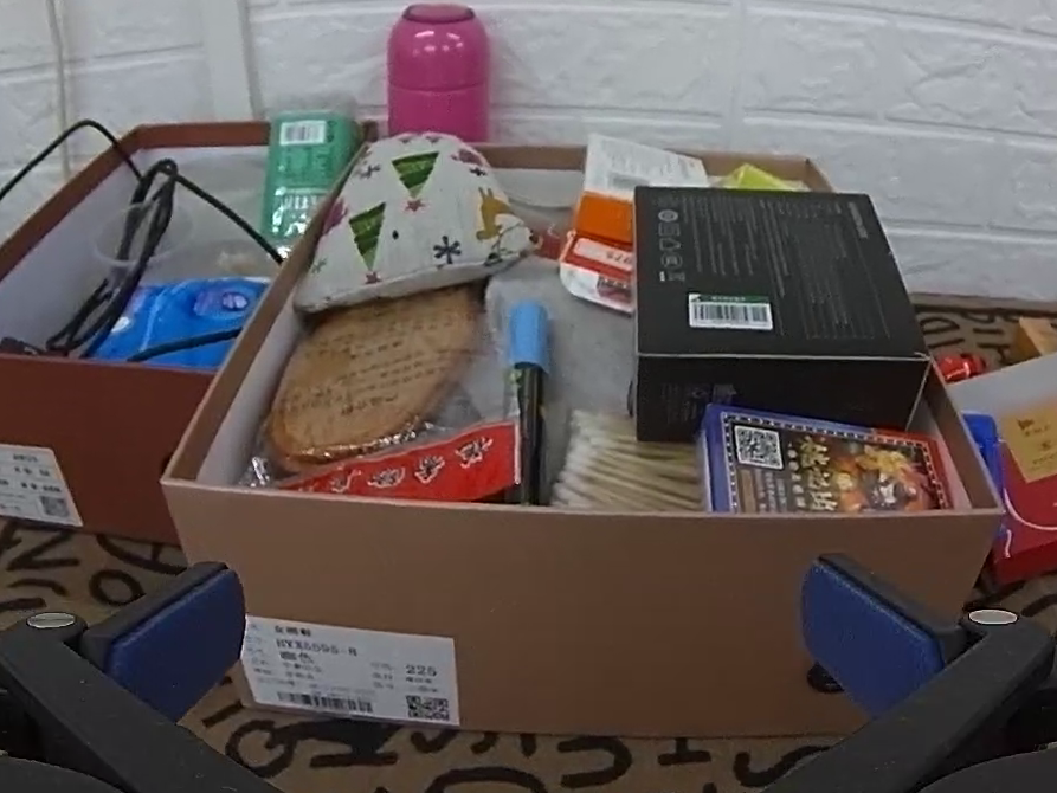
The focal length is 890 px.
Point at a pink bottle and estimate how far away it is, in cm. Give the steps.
Position in the image: (438, 72)
Opposite edges: (386, 72), (490, 72)
Size in pixels = 490 - 386 = 104 px
Physical size ≈ 6.2 cm
Distance from the camera = focal length · physical size / size in pixels = 890 · 6.2 / 104 = 53.1 cm
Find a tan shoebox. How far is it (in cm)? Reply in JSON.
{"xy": [586, 604], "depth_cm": 26.4}
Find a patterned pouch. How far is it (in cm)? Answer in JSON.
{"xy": [419, 219], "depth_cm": 38.5}
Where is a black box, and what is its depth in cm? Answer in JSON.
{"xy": [774, 309], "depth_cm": 29.3}
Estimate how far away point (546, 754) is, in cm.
30.3
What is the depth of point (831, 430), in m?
0.292
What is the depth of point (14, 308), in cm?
42.3
